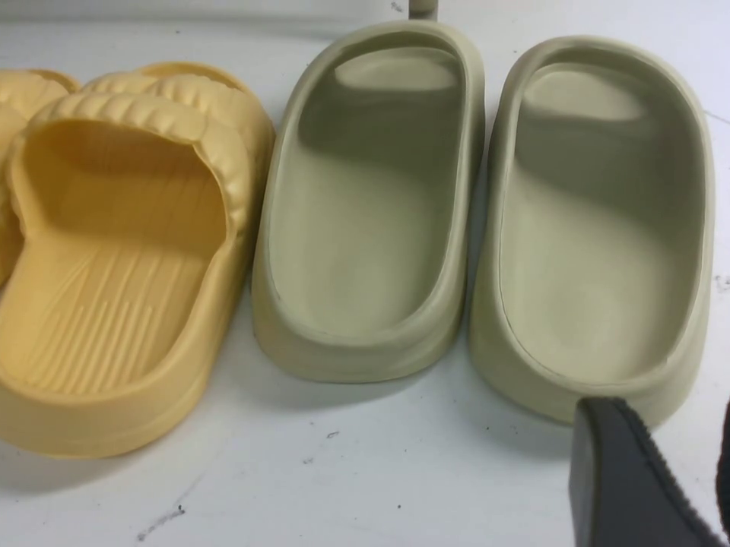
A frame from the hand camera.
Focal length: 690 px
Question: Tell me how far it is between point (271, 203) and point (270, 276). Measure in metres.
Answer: It's about 0.040 metres.

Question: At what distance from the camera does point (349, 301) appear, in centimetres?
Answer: Roughly 28.0 centimetres from the viewpoint.

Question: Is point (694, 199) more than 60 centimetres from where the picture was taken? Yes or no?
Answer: no

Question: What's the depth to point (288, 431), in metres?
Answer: Depth: 0.260 metres.

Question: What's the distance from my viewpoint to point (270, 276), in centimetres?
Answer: It's about 27.3 centimetres away.

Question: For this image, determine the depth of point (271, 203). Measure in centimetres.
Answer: The depth is 29.8 centimetres.

